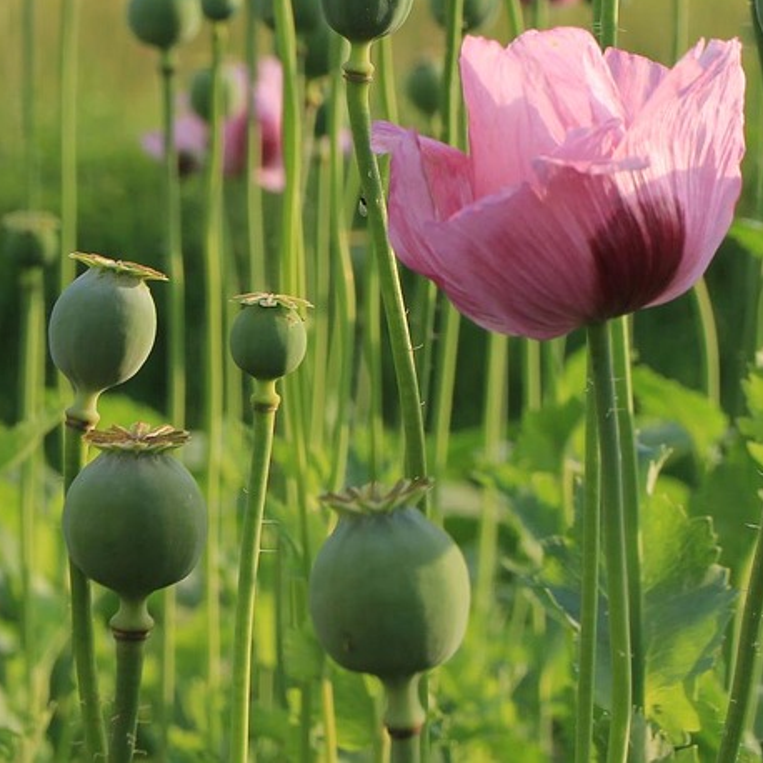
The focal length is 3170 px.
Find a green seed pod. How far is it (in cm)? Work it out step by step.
Location: (387, 585)
Edges: (375, 487), (400, 678)
Span in pixels = sqrt((400 - 375)^2 + (678 - 487)^2) = 193 px
Actual span ≈ 4.3 cm
Depth = focal length * actual span / span in pixels = 3170 * 4.3 / 193 = 70.6 cm
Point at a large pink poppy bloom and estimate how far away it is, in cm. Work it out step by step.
Location: (568, 180)
Edges: (393, 249), (740, 117)
Span in pixels = sqrt((740 - 393)^2 + (249 - 117)^2) = 371 px
Actual span ≈ 9.3 cm
Depth = focal length * actual span / span in pixels = 3170 * 9.3 / 371 = 79.5 cm
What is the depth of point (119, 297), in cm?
82.1
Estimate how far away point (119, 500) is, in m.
0.76
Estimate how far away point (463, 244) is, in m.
0.78
